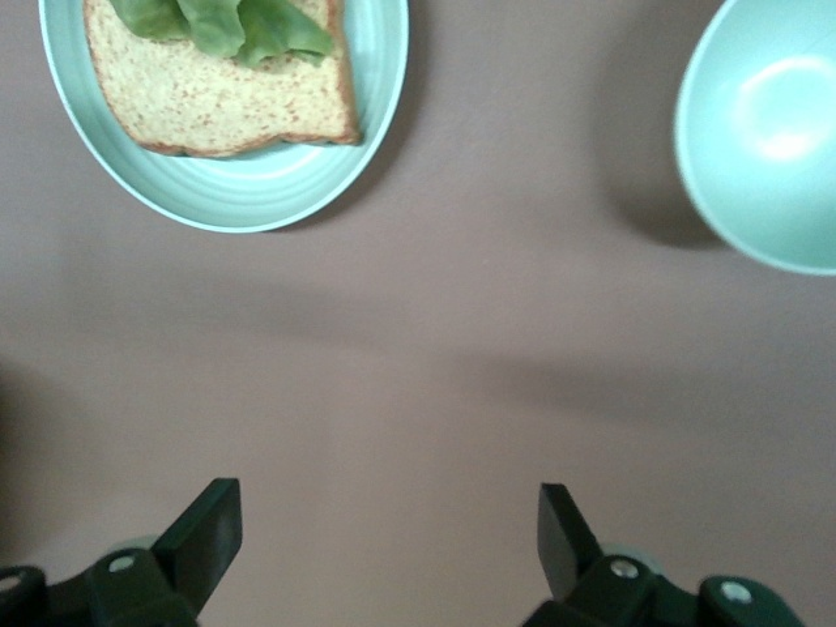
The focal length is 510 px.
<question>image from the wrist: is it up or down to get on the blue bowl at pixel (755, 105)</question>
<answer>Up.</answer>
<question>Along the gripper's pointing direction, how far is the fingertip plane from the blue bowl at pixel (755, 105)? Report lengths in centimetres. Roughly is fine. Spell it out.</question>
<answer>Nine centimetres.</answer>
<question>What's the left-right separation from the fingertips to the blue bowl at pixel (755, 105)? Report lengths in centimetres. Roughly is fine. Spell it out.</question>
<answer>Right seventeen centimetres.</answer>
